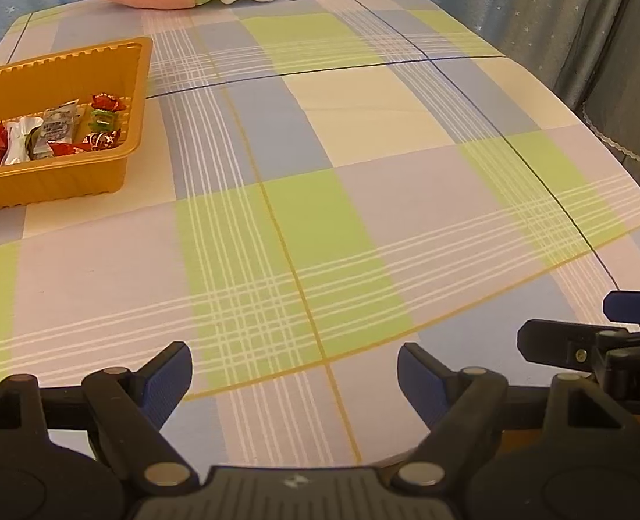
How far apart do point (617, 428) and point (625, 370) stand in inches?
2.14

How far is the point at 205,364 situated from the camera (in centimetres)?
28.0

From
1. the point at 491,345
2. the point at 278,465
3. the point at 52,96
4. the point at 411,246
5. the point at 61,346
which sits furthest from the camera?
the point at 52,96

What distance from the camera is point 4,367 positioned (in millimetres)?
251

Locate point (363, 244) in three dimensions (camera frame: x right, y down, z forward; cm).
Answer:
(3.5, -1.3, 35.5)

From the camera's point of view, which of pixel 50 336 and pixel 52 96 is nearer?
pixel 50 336

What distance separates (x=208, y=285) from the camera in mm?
316

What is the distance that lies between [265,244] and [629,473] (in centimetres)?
31.2

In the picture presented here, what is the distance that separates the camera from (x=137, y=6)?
1.940 feet

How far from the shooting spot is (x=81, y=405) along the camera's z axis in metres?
0.085

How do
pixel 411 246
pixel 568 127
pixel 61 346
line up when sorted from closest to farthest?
1. pixel 61 346
2. pixel 411 246
3. pixel 568 127

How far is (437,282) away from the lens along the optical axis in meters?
0.339

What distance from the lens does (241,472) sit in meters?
0.061

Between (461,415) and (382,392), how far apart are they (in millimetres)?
210

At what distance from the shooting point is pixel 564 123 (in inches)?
20.01

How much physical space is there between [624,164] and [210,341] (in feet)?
5.074

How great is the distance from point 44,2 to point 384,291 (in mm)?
876

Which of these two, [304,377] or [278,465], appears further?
[304,377]

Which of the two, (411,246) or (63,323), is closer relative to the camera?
(63,323)

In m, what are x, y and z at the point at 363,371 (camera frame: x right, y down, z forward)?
(0.030, 0.076, 0.289)

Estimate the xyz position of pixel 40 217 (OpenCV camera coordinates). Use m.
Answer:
(-0.253, -0.037, 0.335)

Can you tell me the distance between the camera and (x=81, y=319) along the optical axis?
285mm

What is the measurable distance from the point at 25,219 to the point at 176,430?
0.800 ft
